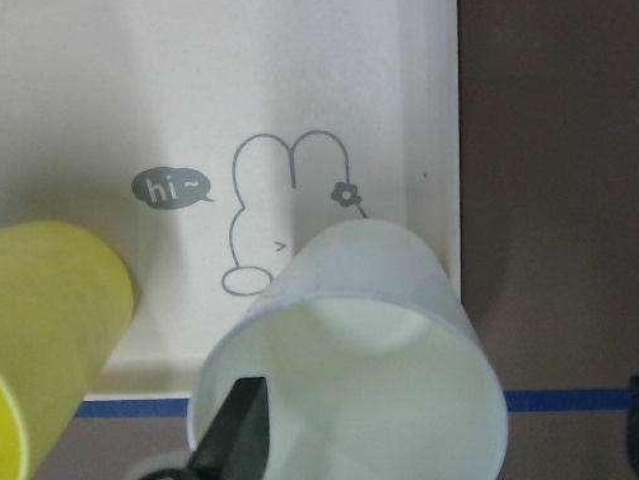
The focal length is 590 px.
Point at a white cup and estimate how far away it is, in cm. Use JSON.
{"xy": [362, 358], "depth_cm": 22.9}
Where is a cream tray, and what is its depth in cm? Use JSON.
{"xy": [354, 22], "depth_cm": 19.8}
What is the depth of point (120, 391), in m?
0.229
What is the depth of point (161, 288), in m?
0.223
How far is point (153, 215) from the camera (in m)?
0.215
